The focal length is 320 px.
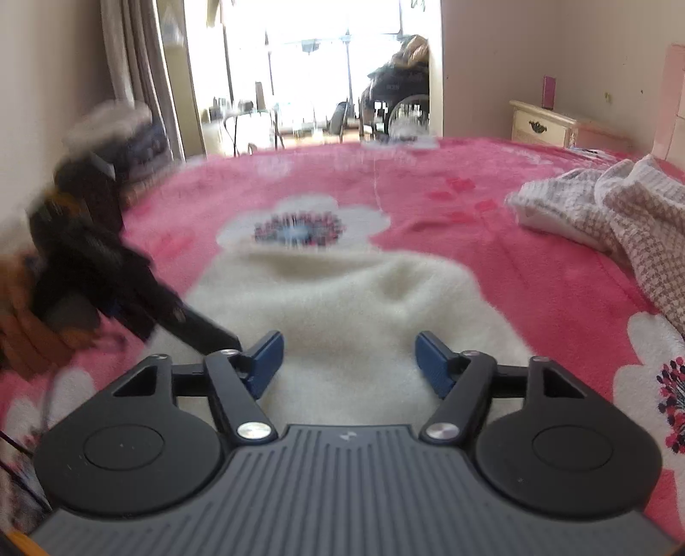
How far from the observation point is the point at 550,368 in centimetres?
7.6

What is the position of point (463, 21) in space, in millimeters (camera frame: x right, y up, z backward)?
(603, 1279, -1225)

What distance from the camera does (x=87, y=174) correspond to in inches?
6.30

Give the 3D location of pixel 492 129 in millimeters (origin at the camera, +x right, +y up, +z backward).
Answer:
(786, 744, -1502)

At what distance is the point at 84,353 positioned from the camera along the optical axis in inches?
9.65

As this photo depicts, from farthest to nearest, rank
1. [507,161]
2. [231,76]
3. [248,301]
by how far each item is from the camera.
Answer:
[231,76], [507,161], [248,301]

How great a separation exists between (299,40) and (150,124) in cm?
282.0

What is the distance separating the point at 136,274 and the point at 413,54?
6.865ft

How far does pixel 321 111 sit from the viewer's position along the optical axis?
3025mm

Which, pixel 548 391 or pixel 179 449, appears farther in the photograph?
pixel 548 391

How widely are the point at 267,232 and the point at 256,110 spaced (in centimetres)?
190.7

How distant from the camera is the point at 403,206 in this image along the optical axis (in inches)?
18.33

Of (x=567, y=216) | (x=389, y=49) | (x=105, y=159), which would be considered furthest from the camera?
(x=389, y=49)

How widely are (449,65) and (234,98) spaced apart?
5.799ft

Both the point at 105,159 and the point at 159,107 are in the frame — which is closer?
the point at 105,159

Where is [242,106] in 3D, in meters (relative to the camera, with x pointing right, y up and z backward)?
(-0.729, 1.110, -1.941)

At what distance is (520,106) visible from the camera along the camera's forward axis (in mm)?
1264

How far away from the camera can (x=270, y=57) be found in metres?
2.719

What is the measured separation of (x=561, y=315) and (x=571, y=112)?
1498 mm

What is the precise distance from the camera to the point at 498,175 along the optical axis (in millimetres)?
565

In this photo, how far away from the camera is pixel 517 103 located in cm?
127.7

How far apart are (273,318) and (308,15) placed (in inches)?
137.46
